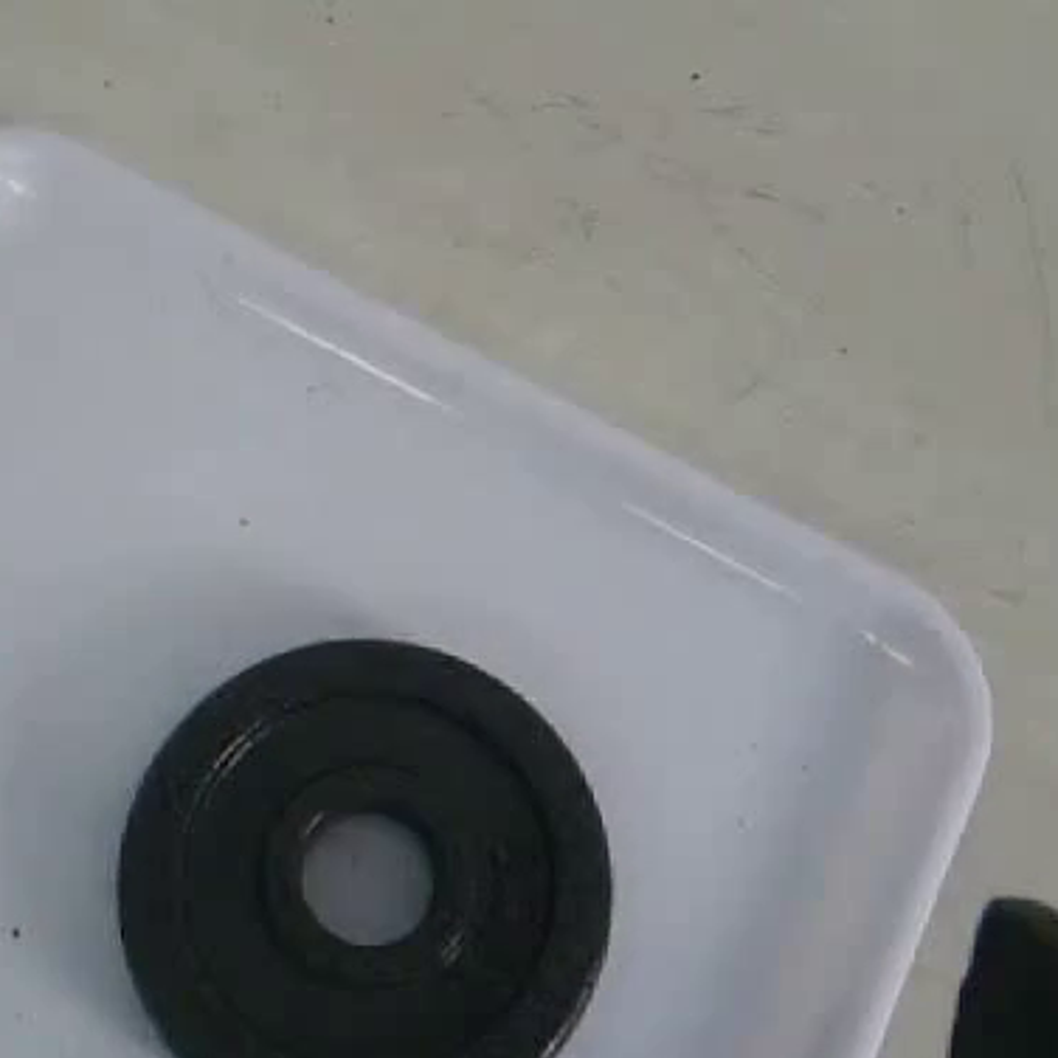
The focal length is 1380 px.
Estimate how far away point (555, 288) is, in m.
0.33
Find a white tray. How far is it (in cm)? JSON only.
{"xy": [60, 451], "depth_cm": 29.9}
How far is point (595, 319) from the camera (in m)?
0.33
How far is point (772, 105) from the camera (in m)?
0.35
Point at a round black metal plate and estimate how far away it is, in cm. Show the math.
Position in the image: (347, 1042)
Opposite edges: (119, 893), (609, 893)
Size in the image = 609 − 119 = 490 px
Actual size ≈ 9.2 cm
Distance = focal length × actual size ÷ size in the image = 1380 × 9.2 ÷ 490 = 25.9 cm
